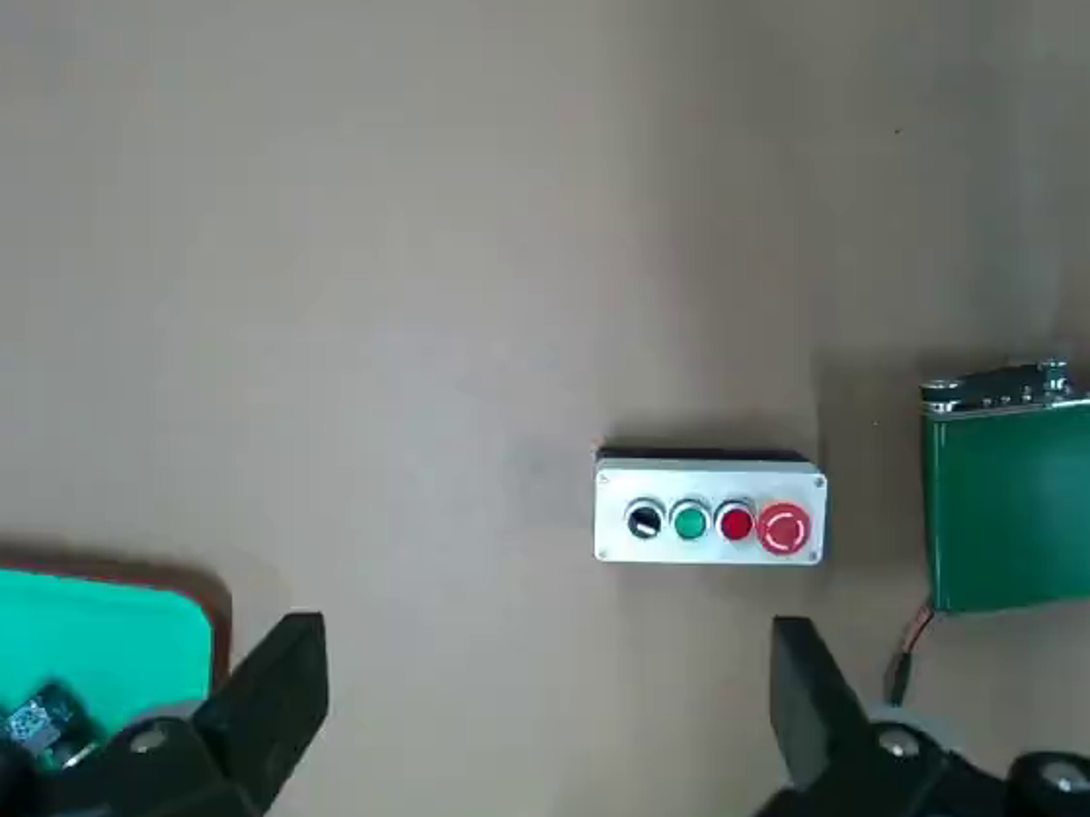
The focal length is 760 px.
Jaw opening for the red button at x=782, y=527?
37 mm
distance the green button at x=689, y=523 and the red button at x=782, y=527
66 mm
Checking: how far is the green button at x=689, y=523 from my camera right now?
548 mm
